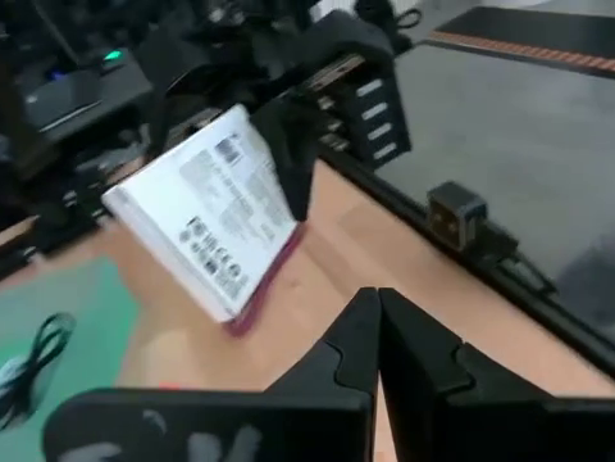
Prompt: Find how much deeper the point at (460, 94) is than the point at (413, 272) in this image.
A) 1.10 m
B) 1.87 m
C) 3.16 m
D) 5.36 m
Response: B

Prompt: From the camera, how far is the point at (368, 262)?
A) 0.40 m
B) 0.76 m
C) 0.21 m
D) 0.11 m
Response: A

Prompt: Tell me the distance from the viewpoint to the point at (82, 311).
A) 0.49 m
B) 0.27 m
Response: A

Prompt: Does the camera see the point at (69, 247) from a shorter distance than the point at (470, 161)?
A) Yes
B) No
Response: A

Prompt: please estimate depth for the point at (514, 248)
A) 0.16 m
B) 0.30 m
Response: B

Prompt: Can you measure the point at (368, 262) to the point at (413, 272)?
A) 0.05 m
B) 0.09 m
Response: A

